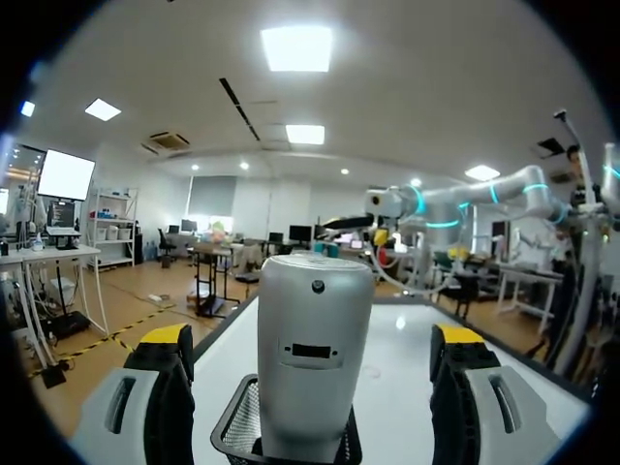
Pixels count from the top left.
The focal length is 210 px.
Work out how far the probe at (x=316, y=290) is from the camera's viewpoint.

around 0.068 m

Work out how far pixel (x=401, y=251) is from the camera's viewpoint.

around 4.720 m

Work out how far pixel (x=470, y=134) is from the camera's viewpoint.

around 2.052 m

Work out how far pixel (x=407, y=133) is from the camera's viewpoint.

around 2.591 m

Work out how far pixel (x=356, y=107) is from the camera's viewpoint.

around 2.193 m

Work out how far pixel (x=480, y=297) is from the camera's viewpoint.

around 3.123 m

